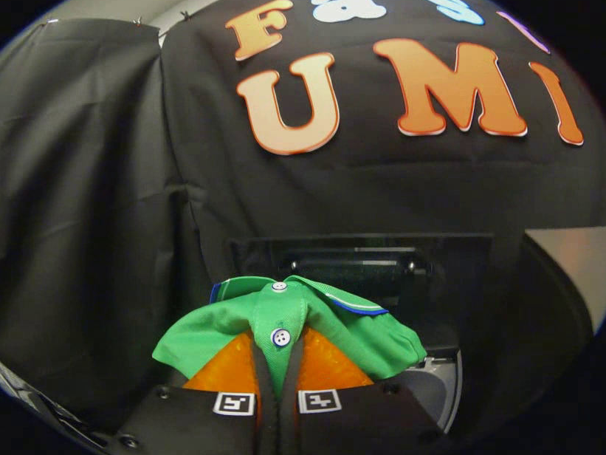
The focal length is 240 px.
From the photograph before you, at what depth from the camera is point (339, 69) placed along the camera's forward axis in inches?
20.49

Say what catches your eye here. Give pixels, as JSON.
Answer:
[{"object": "washing machine", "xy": [441, 389]}, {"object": "green polo shirt", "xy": [358, 340]}]

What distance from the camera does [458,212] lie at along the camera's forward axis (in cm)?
53.7

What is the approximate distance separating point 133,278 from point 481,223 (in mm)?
1035

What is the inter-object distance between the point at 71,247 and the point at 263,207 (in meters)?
0.620

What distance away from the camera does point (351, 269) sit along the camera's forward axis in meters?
0.310

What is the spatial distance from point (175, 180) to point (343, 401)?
84.3 cm

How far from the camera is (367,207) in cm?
63.4

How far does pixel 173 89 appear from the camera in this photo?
27.14 inches

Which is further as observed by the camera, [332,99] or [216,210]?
[216,210]

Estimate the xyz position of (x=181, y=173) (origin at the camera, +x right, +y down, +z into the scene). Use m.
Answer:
(-0.418, -0.219, 0.746)

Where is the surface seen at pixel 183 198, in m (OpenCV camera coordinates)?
(-0.407, -0.116, 0.752)

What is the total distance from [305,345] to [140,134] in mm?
863

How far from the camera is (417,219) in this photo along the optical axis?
23.18 inches

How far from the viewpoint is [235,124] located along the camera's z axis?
27.78 inches

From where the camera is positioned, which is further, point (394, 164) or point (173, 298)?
point (173, 298)

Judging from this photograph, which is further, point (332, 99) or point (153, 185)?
point (153, 185)

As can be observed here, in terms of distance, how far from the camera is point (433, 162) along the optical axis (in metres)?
0.522
